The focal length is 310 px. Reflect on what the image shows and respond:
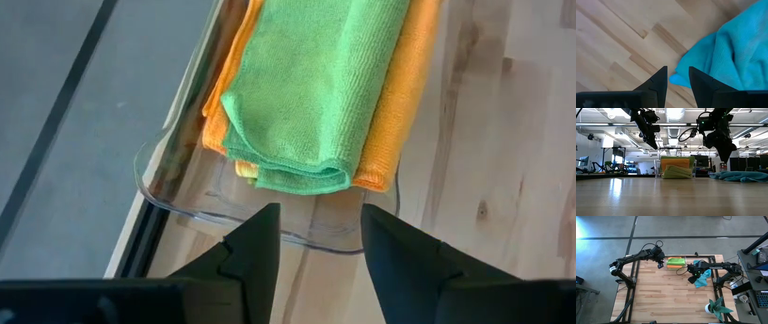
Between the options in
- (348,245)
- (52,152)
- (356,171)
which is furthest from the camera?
(52,152)

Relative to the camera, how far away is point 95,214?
3.970 feet

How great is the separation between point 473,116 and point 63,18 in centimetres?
185.5

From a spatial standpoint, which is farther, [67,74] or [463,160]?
[67,74]

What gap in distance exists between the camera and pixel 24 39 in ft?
4.858

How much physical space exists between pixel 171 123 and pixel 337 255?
0.205 m

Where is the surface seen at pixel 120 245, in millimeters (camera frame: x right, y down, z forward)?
(-155, 77, 284)

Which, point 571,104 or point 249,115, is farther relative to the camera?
point 571,104

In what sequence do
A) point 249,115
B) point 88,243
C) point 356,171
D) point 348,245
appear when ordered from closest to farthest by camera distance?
1. point 356,171
2. point 249,115
3. point 348,245
4. point 88,243

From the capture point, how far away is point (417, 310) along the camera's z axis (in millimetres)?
67

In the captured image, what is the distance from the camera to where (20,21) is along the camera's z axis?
1.510m

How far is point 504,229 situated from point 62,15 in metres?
1.933

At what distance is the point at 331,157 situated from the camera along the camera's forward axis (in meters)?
0.174

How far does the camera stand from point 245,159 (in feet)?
0.829

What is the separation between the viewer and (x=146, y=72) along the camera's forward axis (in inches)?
52.46

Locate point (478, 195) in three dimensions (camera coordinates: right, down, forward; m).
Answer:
(0.168, 0.029, 0.264)

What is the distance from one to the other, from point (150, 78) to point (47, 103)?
504 millimetres

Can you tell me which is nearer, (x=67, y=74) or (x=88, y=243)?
(x=88, y=243)

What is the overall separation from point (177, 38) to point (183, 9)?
0.480 feet

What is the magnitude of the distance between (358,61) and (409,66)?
0.035m

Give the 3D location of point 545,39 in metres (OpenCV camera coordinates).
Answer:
(0.251, -0.119, 0.290)

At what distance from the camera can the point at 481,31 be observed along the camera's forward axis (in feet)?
0.987

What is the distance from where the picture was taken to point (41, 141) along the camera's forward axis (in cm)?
133.4
